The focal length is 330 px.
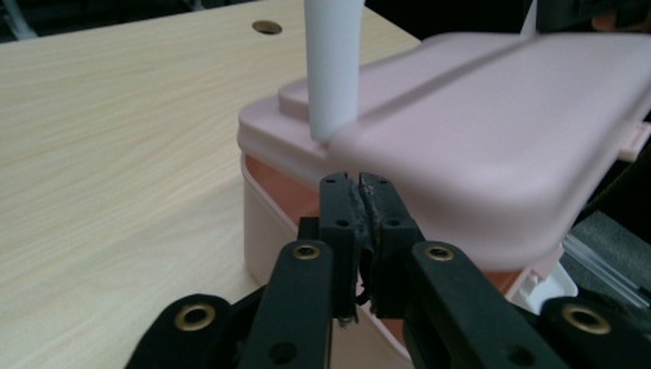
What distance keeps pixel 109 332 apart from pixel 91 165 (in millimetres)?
162

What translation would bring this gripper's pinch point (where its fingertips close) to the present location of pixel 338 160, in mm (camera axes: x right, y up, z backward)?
(-5, 16, -17)

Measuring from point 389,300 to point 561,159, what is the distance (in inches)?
3.47

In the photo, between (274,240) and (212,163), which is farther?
(212,163)

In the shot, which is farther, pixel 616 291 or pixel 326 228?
pixel 616 291

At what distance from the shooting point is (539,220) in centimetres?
11.2

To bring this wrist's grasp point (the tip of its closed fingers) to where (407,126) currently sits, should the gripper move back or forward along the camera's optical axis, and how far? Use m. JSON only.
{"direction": "forward", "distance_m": 0.020}

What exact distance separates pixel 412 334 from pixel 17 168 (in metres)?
0.370

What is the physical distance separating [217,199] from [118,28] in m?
0.328

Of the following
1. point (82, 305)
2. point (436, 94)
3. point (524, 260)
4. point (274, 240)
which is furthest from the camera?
point (82, 305)

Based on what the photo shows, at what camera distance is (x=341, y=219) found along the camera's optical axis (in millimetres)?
81

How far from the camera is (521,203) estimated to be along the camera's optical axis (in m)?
0.109

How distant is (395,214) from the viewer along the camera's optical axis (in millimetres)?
82

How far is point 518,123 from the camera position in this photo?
137 millimetres

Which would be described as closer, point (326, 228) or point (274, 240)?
point (326, 228)

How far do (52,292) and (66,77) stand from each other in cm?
26.4

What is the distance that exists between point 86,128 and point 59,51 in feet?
0.485

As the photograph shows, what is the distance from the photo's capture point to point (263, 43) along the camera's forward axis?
0.510m

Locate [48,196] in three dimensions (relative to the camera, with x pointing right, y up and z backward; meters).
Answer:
(-0.237, -0.011, -0.284)

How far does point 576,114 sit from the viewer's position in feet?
0.466

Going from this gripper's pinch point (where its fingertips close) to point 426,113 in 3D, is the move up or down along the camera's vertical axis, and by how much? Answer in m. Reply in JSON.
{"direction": "up", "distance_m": 0.036}

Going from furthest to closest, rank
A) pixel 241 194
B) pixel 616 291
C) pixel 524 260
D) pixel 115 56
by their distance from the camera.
1. pixel 616 291
2. pixel 115 56
3. pixel 241 194
4. pixel 524 260

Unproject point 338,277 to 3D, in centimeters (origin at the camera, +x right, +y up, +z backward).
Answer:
(0.3, -2.2, -7.9)

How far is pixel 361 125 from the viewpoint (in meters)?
0.131

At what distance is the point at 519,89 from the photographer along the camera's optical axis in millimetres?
161

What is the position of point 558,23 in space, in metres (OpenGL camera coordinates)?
(0.147, 0.100, -0.207)

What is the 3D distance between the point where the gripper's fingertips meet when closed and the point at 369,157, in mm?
17
